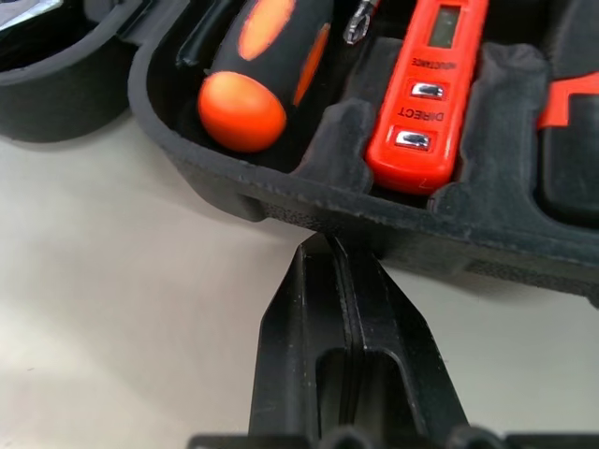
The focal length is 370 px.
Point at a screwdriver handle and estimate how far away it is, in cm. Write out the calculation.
Location: (247, 88)
Edges: (222, 45), (307, 87)
Size in the image = √((307 − 222)² + (87 − 45)²) = 95 px
True size ≈ 2.5 cm
Distance = focal length × true size / size in the image = 370 × 2.5 / 95 = 9.7 cm
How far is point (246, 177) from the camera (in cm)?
7.3
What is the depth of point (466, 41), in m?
0.094
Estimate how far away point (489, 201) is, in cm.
7.4
